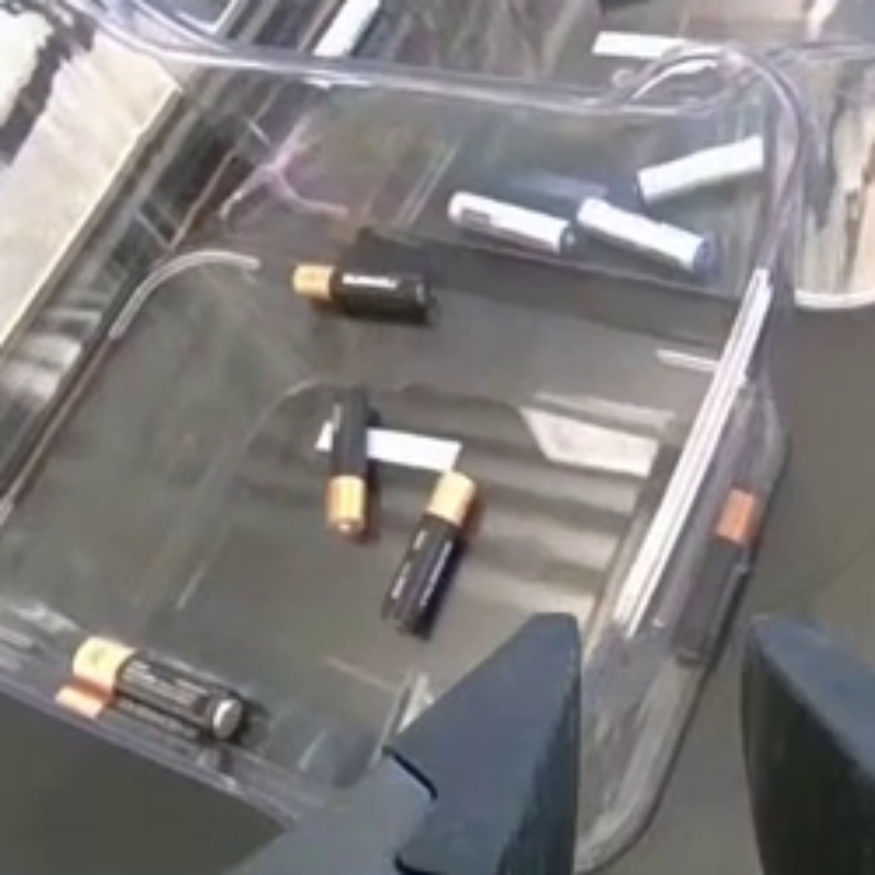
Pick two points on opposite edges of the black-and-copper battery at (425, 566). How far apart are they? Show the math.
Real size ≈ 4.4 cm
Edge pixels: (399, 629), (464, 478)
Size in pixels = √((464 − 399)² + (629 − 478)²) = 164 px
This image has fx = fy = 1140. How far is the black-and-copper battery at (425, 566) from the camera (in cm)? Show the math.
Depth = focal length × real size ÷ size in pixels = 1140 × 4.4 ÷ 164 = 30.6 cm
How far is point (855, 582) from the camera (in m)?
0.280
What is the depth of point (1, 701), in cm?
33.0
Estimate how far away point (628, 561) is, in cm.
29.6
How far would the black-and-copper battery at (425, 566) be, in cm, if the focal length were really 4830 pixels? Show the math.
Depth = focal length × real size ÷ size in pixels = 4830 × 4.4 ÷ 164 = 129.6 cm
